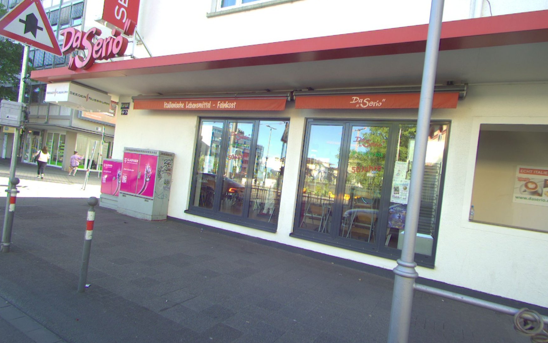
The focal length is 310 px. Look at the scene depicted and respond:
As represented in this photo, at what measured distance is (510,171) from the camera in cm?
635

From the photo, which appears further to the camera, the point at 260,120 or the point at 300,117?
the point at 260,120

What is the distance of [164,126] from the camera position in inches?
336

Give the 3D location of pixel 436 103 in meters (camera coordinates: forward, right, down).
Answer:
(2.05, 1.06, -0.43)

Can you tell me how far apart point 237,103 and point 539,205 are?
6.41 m

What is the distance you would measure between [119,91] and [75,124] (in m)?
19.4

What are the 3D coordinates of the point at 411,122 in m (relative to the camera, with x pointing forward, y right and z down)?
(5.52, 2.44, -0.83)

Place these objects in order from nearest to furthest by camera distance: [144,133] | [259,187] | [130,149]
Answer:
[130,149]
[144,133]
[259,187]

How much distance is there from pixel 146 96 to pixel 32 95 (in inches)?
1067

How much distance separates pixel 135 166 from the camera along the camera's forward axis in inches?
324

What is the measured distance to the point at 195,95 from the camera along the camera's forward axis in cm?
764

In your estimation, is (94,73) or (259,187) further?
(259,187)

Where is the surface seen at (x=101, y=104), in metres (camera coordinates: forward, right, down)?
(9.35, -5.13, -1.91)

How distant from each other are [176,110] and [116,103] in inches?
174

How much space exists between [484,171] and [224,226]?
577 centimetres

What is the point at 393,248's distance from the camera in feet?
18.0

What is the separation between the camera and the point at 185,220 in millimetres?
7870

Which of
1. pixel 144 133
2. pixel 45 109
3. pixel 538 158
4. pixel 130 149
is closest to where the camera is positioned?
pixel 538 158

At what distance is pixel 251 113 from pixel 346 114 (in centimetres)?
222

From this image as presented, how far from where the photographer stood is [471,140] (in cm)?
501

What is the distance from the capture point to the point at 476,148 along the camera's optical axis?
16.3 feet

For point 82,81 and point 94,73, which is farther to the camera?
point 82,81

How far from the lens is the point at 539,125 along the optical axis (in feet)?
14.9
